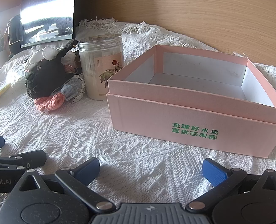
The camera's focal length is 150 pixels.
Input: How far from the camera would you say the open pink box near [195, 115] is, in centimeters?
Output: 13.5 cm
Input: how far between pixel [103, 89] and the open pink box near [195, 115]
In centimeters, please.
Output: 15.6 cm
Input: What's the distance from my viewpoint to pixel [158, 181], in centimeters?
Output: 12.8 cm
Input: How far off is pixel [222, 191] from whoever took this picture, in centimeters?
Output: 5.9 cm
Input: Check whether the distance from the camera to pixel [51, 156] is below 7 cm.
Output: no
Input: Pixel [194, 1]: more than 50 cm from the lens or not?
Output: no
